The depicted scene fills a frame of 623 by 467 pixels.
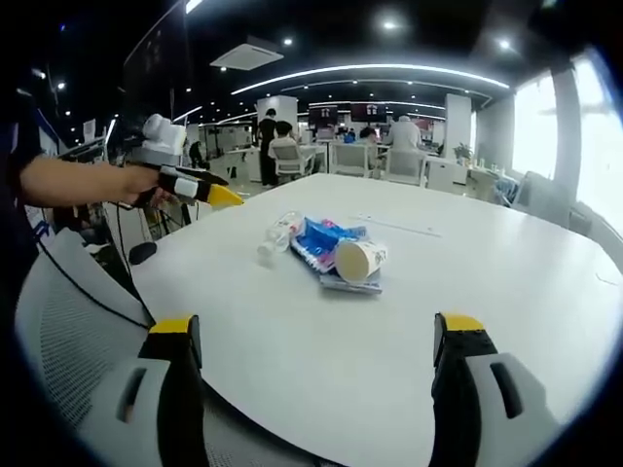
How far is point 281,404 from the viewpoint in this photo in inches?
6.53

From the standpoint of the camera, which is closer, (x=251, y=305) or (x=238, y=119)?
(x=251, y=305)

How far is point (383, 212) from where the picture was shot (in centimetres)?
67.6

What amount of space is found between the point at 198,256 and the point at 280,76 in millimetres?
4990

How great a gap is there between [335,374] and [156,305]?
33.4 cm

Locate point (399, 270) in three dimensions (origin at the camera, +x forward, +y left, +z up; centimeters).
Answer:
(39.0, -17.2, -8.5)

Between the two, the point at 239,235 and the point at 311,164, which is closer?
the point at 239,235

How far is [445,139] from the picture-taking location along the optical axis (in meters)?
4.225

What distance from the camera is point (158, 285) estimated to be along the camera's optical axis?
334mm

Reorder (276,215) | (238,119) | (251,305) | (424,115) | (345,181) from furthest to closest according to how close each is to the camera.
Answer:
(238,119), (424,115), (345,181), (276,215), (251,305)

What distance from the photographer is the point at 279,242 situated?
45.2 cm

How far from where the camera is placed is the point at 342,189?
3.098 feet

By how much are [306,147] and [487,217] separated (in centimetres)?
330.8

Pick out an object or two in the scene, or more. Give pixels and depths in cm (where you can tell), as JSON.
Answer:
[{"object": "blue packet", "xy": [319, 242], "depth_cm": 42.0}, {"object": "clear plastic bottle", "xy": [275, 234]}, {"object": "tipped paper cup", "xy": [359, 260], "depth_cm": 31.7}, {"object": "white table", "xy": [505, 282]}]

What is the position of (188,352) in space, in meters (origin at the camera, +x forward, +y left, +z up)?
(0.064, 0.054, -0.053)

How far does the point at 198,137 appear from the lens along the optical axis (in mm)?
4911

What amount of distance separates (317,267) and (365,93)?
20.792 ft

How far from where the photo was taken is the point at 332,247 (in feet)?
1.292
